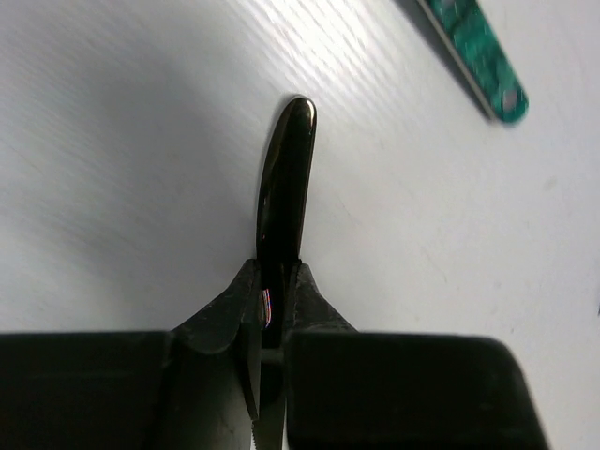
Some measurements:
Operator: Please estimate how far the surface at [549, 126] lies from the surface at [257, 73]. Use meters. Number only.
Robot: 0.118
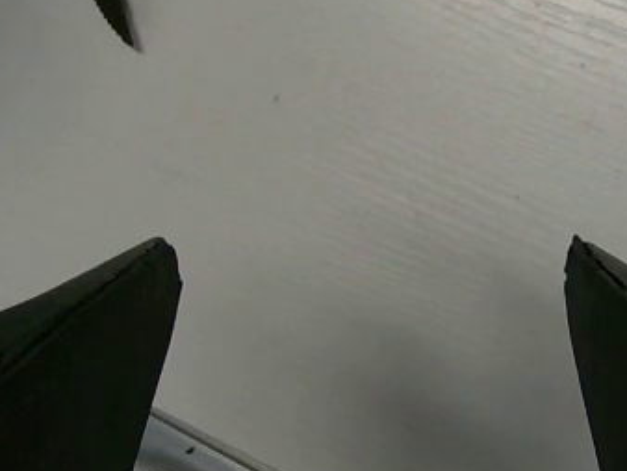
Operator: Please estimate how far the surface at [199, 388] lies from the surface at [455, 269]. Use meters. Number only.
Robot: 0.114
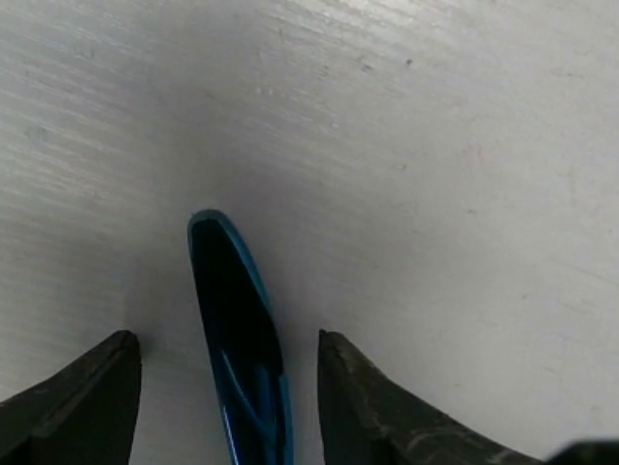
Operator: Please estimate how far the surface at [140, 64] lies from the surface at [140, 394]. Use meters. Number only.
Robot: 0.076
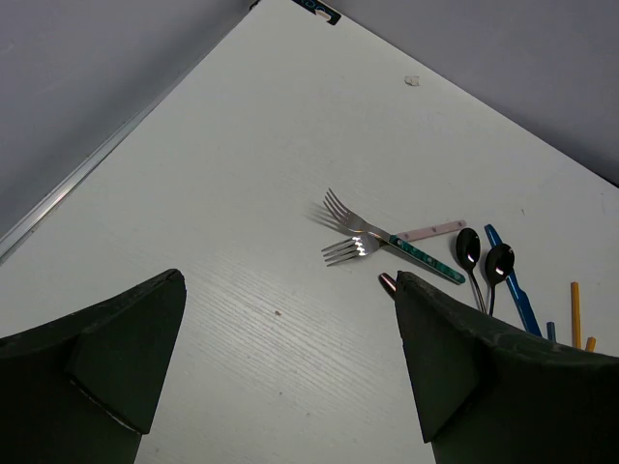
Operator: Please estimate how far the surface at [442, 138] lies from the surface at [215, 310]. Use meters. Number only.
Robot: 0.419
